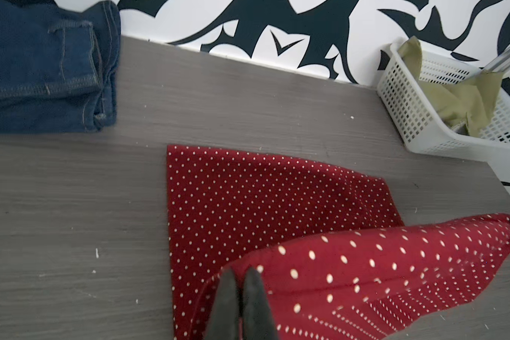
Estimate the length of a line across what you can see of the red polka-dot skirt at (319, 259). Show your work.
Real size ≈ 36.7 cm
Edge pixels: (170, 261), (504, 258)
Apparent size = √((504 - 170)² + (261 - 258)²) = 334 px
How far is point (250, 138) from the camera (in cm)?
44.8
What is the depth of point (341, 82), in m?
0.687
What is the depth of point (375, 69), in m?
0.669
